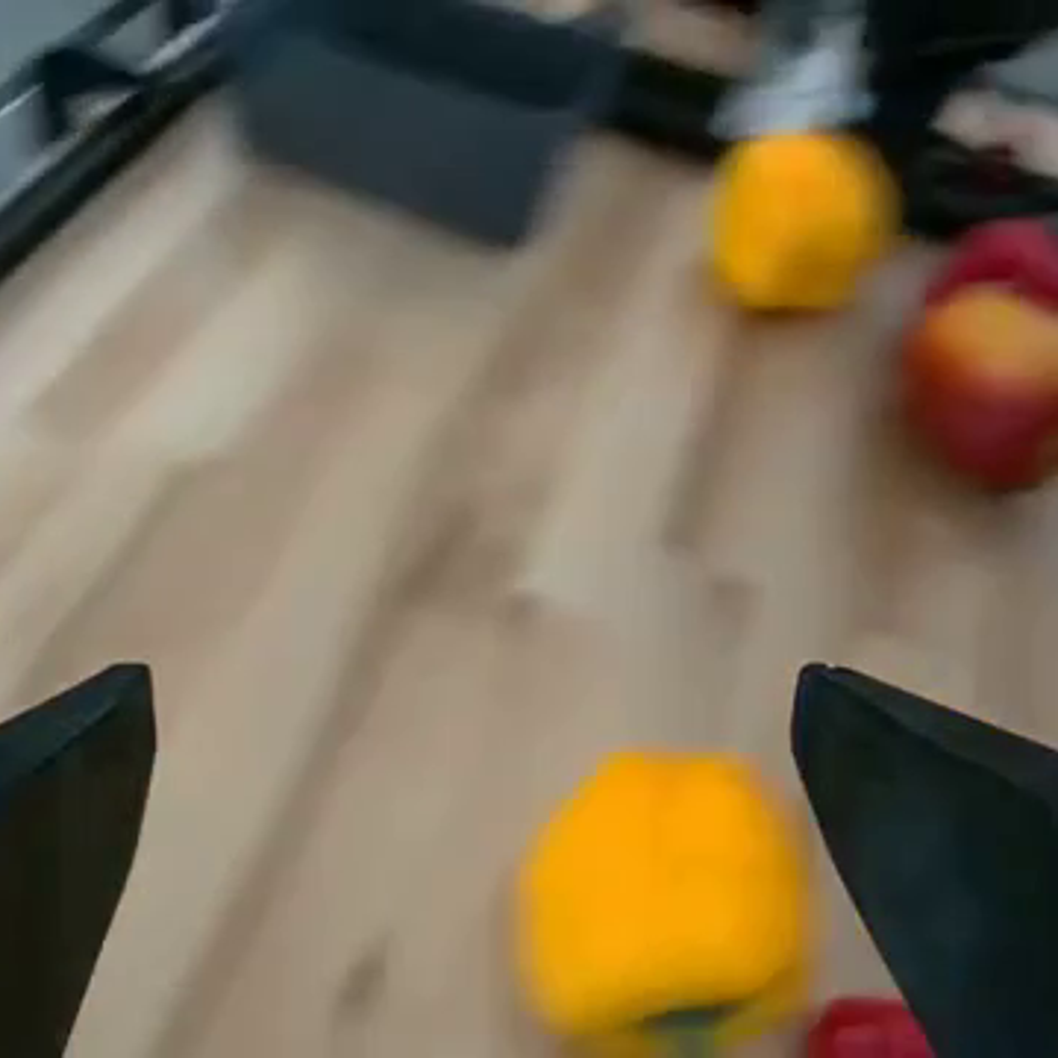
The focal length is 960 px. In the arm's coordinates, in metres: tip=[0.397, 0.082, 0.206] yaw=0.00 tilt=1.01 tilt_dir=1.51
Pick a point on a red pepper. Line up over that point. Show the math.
Red pepper: pixel (1015, 254)
Going straight down, the gripper lands at: (357, 1043)
Offset right in the image ≈ 0.287 m
Offset up in the image ≈ 0.315 m
Image right, in the arm's axes = (cos(yaw), sin(yaw)) = (cos(0.00), sin(0.00)) = (1.000, 0.000)
Image up, in the arm's axes = (-sin(yaw), cos(yaw)) = (0.000, 1.000)
Move = offset right × image right + offset up × image up = 0.287 × (1.000, 0.000) + 0.315 × (0.000, 1.000) = (0.287, 0.315) m
Goal = tip + move = (0.397, 0.082) + (0.287, 0.315) = (0.684, 0.397) m
Distance to move = √(0.287² + 0.315²) = 0.426 m
Lined up to begin with (within 0.02 m)? 0.426 ≥ 0.02, so no
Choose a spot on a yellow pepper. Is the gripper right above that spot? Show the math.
Yellow pepper: pixel (662, 891)
Going straight down, the gripper lands at: (357, 1043)
Offset right in the image ≈ 0.073 m
Offset up in the image ≈ 0.025 m
Image right, in the arm's axes = (cos(yaw), sin(yaw)) = (cos(0.00), sin(0.00)) = (1.000, 0.000)
Image up, in the arm's axes = (-sin(yaw), cos(yaw)) = (0.000, 1.000)
Move = offset right × image right + offset up × image up = 0.073 × (1.000, 0.000) + 0.025 × (0.000, 1.000) = (0.073, 0.025) m
Goal = tip + move = (0.397, 0.082) + (0.073, 0.025) = (0.470, 0.107) m
Distance to move = √(0.073² + 0.025²) = 0.077 m
Lined up (within 0.02 m)? 0.077 ≥ 0.02, so no
